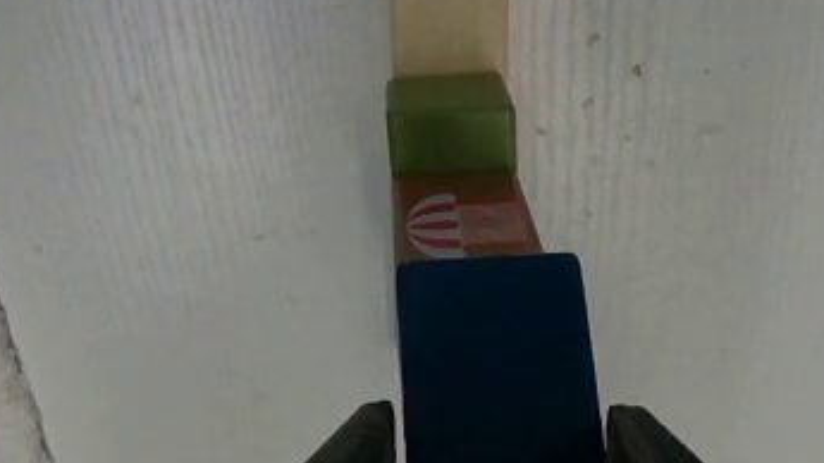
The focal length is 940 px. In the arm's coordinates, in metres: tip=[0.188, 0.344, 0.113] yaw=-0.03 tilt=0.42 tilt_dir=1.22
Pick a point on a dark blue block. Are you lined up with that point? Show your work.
Dark blue block: pixel (497, 387)
Spot straight below the gripper: (511, 400)
Error right in the picture ≈ -0.002 m
Error up in the picture ≈ 0.006 m
Picture right, in the arm's axes = (cos(yaw), sin(yaw)) = (cos(-0.03), sin(-0.03)) = (1.000, -0.030)
Picture up, in the arm's axes = (-sin(yaw), cos(yaw)) = (0.030, 1.000)
Move = error right × picture right + error up × picture up = -0.002 × (1.000, -0.030) + 0.006 × (0.030, 1.000) = (-0.002, 0.006) m
Target = tip + move = (0.188, 0.344) + (-0.002, 0.006) = (0.186, 0.350) m
Length of the move = √((-0.002)² + 0.006²) = 0.006 m
Lined up (within 0.02 m)? 0.006 < 0.02, so yes
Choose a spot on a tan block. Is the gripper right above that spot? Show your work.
Tan block: pixel (450, 8)
Spot straight below the gripper: (511, 400)
Error right in the picture ≈ 0.000 m
Error up in the picture ≈ 0.038 m
Picture right, in the arm's axes = (cos(yaw), sin(yaw)) = (cos(-0.03), sin(-0.03)) = (1.000, -0.030)
Picture up, in the arm's axes = (-sin(yaw), cos(yaw)) = (0.030, 1.000)
Move = error right × picture right + error up × picture up = 0.000 × (1.000, -0.030) + 0.038 × (0.030, 1.000) = (0.001, 0.038) m
Target = tip + move = (0.188, 0.344) + (0.001, 0.038) = (0.189, 0.382) m
Length of the move = √(0.001² + 0.038²) = 0.038 m
Lined up (within 0.02 m)? 0.038 ≥ 0.02, so no
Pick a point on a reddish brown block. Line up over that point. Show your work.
Reddish brown block: pixel (459, 211)
Spot straight below the gripper: (511, 400)
Error right in the picture ≈ -0.003 m
Error up in the picture ≈ 0.007 m
Picture right, in the arm's axes = (cos(yaw), sin(yaw)) = (cos(-0.03), sin(-0.03)) = (1.000, -0.030)
Picture up, in the arm's axes = (-sin(yaw), cos(yaw)) = (0.030, 1.000)
Move = error right × picture right + error up × picture up = -0.003 × (1.000, -0.030) + 0.007 × (0.030, 1.000) = (-0.003, 0.007) m
Target = tip + move = (0.188, 0.344) + (-0.003, 0.007) = (0.185, 0.351) m
Length of the move = √((-0.003)² + 0.007²) = 0.008 m
Lined up before the move (within 0.02 m)? 0.008 < 0.02, so yes
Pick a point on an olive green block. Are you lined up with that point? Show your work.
Olive green block: pixel (450, 122)
Spot straight below the gripper: (511, 400)
Error right in the picture ≈ -0.003 m
Error up in the picture ≈ 0.019 m
Picture right, in the arm's axes = (cos(yaw), sin(yaw)) = (cos(-0.03), sin(-0.03)) = (1.000, -0.030)
Picture up, in the arm's axes = (-sin(yaw), cos(yaw)) = (0.030, 1.000)
Move = error right × picture right + error up × picture up = -0.003 × (1.000, -0.030) + 0.019 × (0.030, 1.000) = (-0.002, 0.019) m
Target = tip + move = (0.188, 0.344) + (-0.002, 0.019) = (0.186, 0.363) m
Length of the move = √((-0.002)² + 0.019²) = 0.019 m
Lined up (within 0.02 m)? 0.019 < 0.02, so yes
